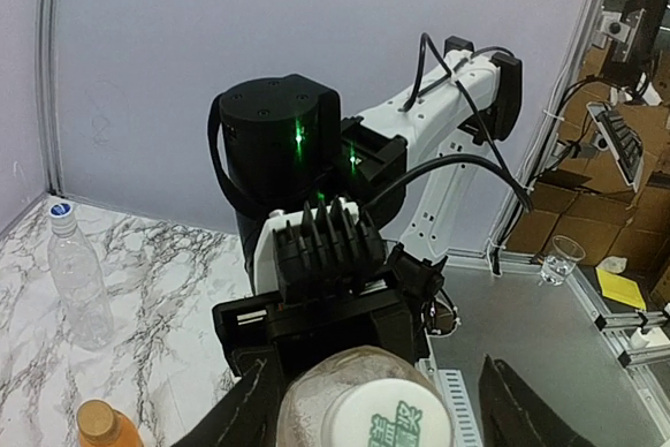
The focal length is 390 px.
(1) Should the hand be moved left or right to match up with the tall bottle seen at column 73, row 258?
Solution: Left
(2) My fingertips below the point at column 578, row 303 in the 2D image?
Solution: Yes
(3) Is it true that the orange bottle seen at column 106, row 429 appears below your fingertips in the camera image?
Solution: Yes
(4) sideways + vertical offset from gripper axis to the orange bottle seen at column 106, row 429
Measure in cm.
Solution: 23.6 cm to the left / 20.7 cm down
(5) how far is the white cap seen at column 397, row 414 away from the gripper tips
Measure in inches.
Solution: 0.6 in
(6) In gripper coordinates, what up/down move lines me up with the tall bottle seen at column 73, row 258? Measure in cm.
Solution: 13.5 cm down
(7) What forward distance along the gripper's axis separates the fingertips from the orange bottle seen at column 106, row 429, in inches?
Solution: 2.3 in
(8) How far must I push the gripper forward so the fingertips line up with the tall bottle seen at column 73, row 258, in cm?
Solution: 20.9 cm
